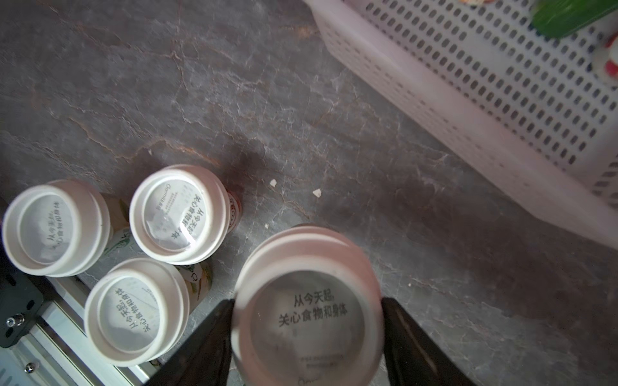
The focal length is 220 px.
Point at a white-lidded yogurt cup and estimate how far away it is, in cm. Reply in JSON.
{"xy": [136, 310], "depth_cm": 16.9}
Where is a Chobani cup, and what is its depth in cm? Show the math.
Location: (307, 319)
Edge pixels: (234, 305), (380, 305)
Apparent size = 380 - 234 = 146 px
Physical size ≈ 5.9 cm
Distance = focal length × physical size / apparent size = 220 × 5.9 / 146 = 8.9 cm
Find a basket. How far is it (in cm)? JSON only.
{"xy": [500, 89], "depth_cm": 21.8}
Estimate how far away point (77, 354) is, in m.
0.23
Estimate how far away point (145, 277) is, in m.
0.15
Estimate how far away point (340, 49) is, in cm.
19.8
